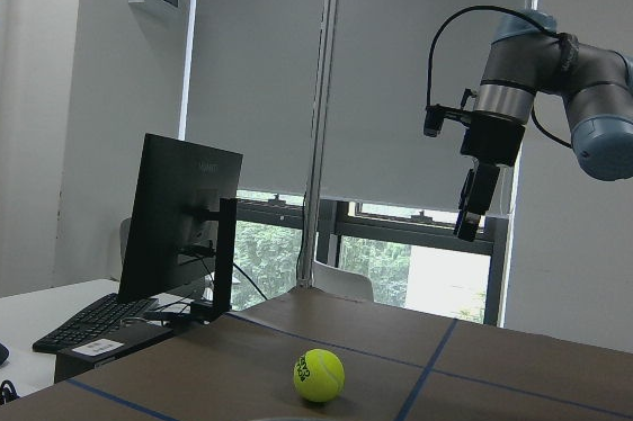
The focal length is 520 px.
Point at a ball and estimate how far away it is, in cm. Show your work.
Position in the image: (319, 375)
Edge pixels: (318, 349), (318, 402)
Size in the image = 402 - 349 = 53 px
Physical size ~ 6.6 cm
Distance from the camera = focal length * physical size / size in the image = 520 * 6.6 / 53 = 64.8 cm
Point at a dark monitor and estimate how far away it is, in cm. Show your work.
Position in the image: (180, 240)
Edge pixels: (175, 288), (199, 145)
Size in the image = sqrt((199 - 175)**2 + (288 - 145)**2) = 145 px
Physical size ~ 31.3 cm
Distance from the camera = focal length * physical size / size in the image = 520 * 31.3 / 145 = 112.2 cm
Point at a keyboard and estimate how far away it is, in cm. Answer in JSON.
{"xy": [100, 316], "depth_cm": 123.2}
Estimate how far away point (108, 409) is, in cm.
61.8
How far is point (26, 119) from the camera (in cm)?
223.4
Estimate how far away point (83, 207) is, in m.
2.288
